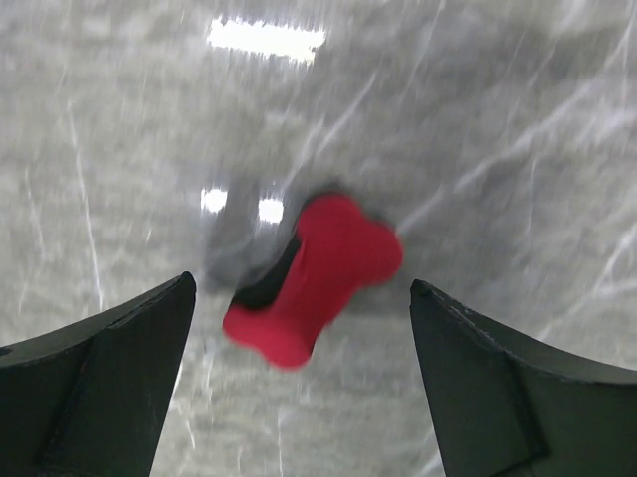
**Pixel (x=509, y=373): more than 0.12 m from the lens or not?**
no

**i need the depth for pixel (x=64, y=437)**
7.3 cm

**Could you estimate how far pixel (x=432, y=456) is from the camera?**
19.4 cm

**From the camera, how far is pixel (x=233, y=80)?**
13.2 cm

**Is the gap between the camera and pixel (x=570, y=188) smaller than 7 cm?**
no

